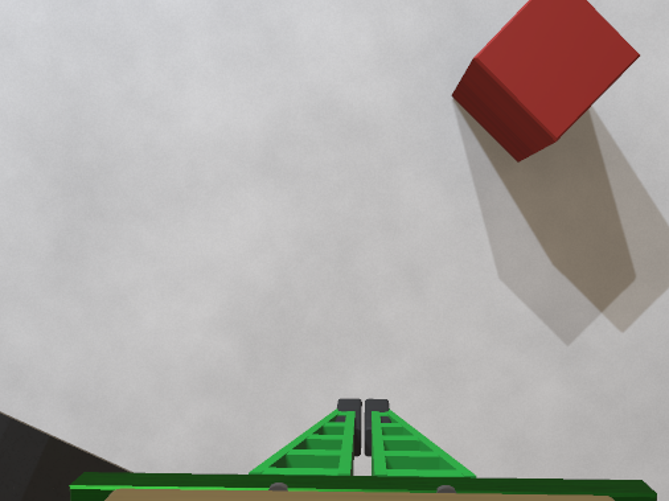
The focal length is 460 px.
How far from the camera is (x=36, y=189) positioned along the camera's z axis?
199mm

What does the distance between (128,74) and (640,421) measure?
257mm

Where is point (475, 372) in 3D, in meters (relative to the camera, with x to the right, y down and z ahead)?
(0.060, 0.051, 0.188)

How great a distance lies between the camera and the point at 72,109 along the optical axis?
0.198 metres

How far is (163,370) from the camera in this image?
0.644 ft

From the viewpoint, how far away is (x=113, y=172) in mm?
197

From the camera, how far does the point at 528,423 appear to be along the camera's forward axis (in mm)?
186

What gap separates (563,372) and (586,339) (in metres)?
0.017

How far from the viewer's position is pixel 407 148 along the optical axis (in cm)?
18.9

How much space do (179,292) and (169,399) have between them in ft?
0.151

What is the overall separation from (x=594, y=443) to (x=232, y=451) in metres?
0.154

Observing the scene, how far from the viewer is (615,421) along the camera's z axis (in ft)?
0.604

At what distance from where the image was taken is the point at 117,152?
197 mm

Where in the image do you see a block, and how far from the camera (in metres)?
(542, 69), 0.148 metres

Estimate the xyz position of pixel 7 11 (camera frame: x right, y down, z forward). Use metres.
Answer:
(-0.131, -0.096, 0.199)
